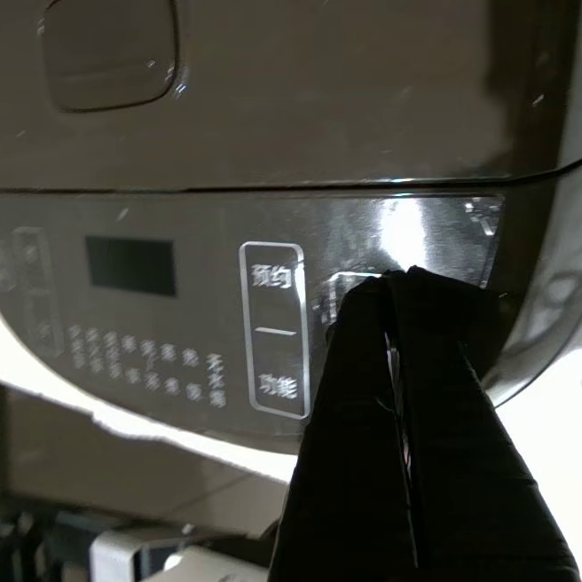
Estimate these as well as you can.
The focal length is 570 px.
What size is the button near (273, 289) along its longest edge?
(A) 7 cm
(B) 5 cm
B

